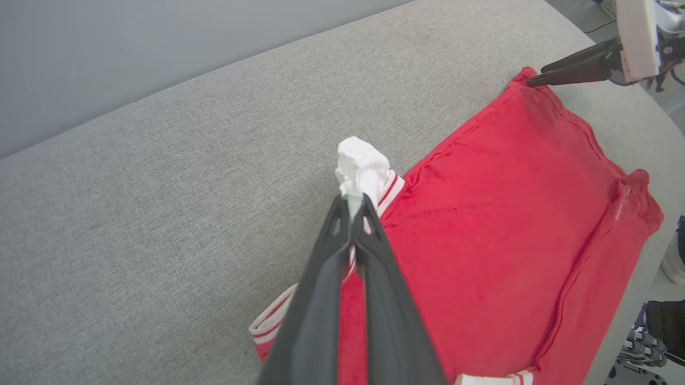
Tell me the distance from the viewpoint to the point at [546, 302].
(1) 23.4 cm
(2) 13.4 cm
(3) 7.7 cm
(4) 40.7 cm
Answer:
(1) 23.4 cm
Tell me the distance from the viewpoint to the point at [158, 193].
(1) 35.3 cm
(2) 20.7 cm
(3) 102.6 cm
(4) 60.2 cm
Answer:
(2) 20.7 cm
Tell me the distance from the viewpoint to the point at [549, 295].
(1) 14.5 cm
(2) 5.4 cm
(3) 8.8 cm
(4) 23.7 cm
Answer:
(4) 23.7 cm
